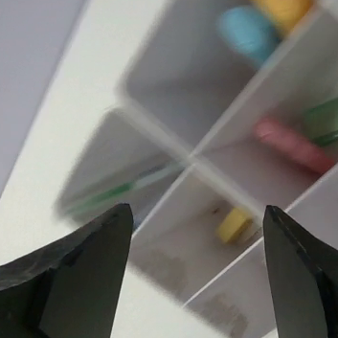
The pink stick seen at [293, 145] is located 3.6 inches from the end effector's fingertips.
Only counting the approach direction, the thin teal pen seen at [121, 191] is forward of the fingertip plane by 2.8 inches.
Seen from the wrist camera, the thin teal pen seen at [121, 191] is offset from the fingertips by 2.2 inches left.
